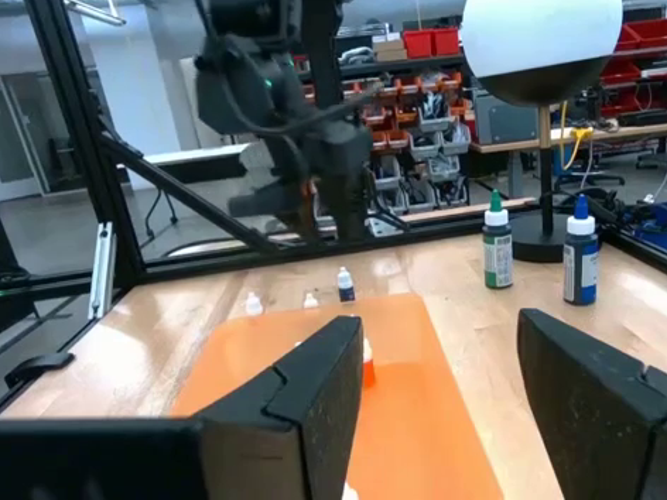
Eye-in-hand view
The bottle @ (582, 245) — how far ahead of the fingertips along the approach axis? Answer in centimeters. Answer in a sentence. The gripper's remaining advance to be level with the bottle @ (582, 245) is 35.3 cm.
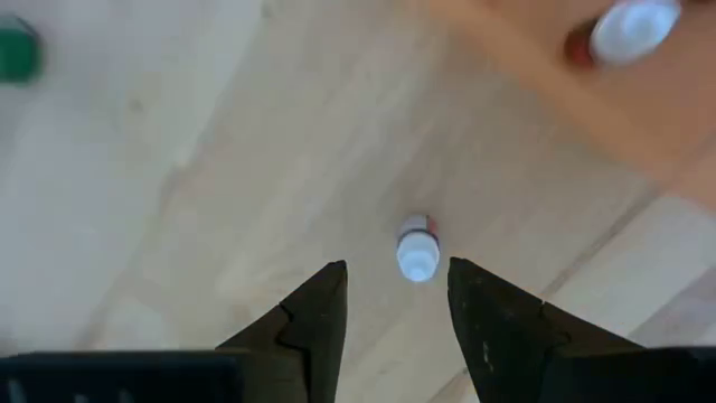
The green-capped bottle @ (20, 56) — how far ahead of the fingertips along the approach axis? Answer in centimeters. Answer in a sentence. The gripper's remaining advance to be level with the green-capped bottle @ (20, 56) is 9.6 cm.
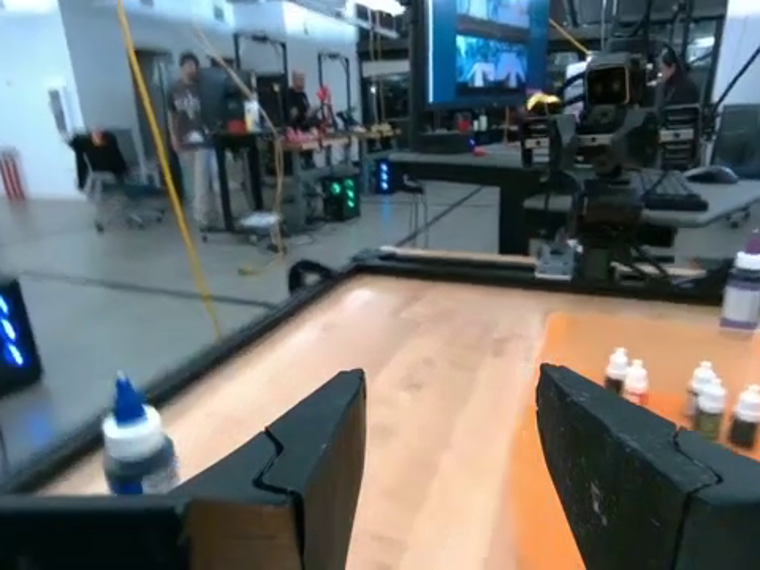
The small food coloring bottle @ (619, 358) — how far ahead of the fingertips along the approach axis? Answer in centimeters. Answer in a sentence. The gripper's remaining advance to be level with the small food coloring bottle @ (619, 358) is 29.6 cm.
